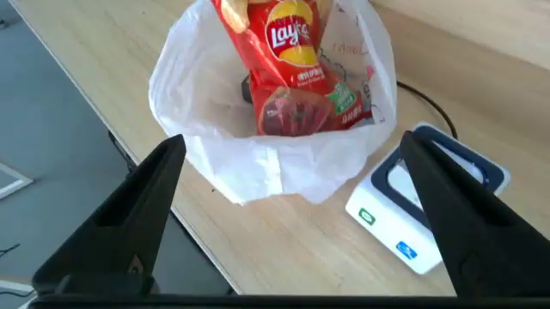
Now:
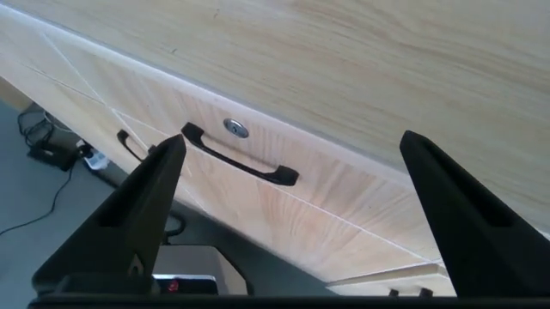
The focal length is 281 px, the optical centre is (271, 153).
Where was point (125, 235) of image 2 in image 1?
on the gripper
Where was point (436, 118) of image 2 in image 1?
out of view
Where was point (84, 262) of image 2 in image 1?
on the gripper
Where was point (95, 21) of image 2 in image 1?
[245, 251]
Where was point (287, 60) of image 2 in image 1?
out of view
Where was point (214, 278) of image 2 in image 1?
out of view
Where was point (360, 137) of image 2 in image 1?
out of view
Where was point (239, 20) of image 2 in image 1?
[367, 291]
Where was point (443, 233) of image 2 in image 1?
on the gripper
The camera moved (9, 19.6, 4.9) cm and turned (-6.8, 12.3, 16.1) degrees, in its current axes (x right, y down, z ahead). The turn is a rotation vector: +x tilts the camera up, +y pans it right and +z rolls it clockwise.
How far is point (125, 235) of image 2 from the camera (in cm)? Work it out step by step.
Match in image 1: it moves with the camera, so can't triangulate
Depth ≈ 7.3 cm
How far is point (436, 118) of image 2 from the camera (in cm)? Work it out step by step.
Match in image 1: out of view, so can't triangulate
Depth ≈ 20.9 cm
